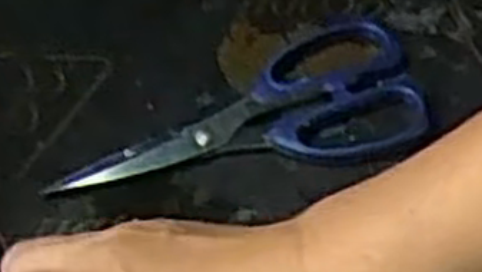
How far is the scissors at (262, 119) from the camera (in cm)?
54.8
